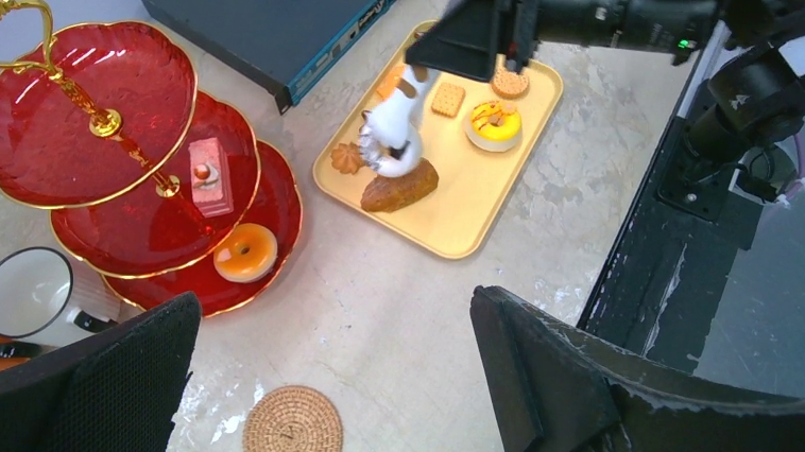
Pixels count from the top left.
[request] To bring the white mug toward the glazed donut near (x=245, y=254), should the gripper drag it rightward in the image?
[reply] Yes
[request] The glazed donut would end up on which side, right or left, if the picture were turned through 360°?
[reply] Left
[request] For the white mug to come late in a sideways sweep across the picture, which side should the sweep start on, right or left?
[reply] Right
